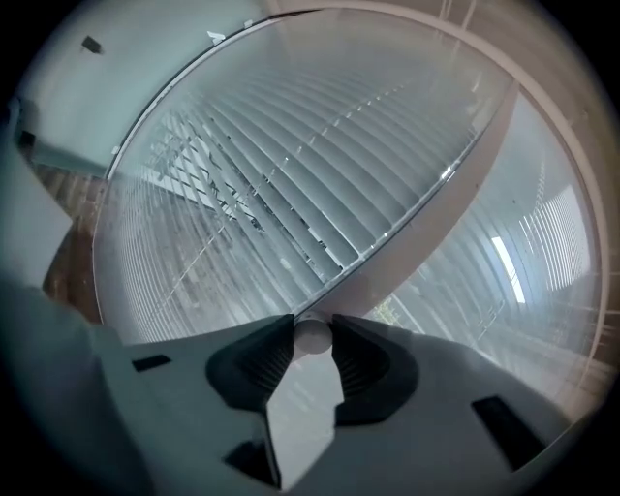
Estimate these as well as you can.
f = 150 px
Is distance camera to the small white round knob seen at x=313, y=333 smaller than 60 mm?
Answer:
no
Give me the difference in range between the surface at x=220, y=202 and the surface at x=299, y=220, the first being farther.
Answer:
about 26 mm
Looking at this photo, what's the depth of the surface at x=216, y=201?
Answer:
about 190 mm
